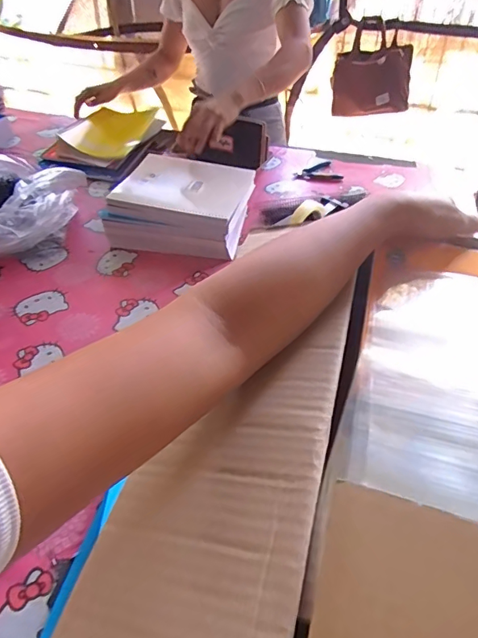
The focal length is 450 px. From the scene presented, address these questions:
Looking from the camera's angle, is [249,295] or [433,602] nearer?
[433,602]

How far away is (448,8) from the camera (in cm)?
143.5

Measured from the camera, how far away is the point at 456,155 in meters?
1.69

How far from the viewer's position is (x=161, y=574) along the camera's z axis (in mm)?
262

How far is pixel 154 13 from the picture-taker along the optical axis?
6.041 feet

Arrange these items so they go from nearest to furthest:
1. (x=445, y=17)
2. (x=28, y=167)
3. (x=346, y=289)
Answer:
(x=346, y=289)
(x=28, y=167)
(x=445, y=17)

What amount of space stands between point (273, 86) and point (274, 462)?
968 millimetres

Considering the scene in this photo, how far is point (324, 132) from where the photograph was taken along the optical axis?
67.54 inches

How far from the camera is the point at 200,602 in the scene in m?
0.24

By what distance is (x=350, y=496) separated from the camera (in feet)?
0.80

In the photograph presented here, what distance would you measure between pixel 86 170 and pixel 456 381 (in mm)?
1013

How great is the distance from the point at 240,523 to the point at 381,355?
0.15 m

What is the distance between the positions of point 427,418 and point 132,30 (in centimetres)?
199.2

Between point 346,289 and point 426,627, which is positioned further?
point 346,289

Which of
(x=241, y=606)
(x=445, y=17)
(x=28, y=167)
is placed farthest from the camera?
(x=445, y=17)

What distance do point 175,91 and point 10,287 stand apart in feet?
5.01

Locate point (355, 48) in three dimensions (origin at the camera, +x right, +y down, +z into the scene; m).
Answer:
(0.406, -0.941, 1.489)

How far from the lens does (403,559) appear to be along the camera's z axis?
0.23m

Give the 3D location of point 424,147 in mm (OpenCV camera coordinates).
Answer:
(732, -676, 1713)

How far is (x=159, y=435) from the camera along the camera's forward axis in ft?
0.86

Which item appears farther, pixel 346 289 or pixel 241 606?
pixel 346 289

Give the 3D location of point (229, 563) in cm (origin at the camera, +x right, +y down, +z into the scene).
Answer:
(-0.5, 12.9, 25.2)

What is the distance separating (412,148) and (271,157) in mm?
858
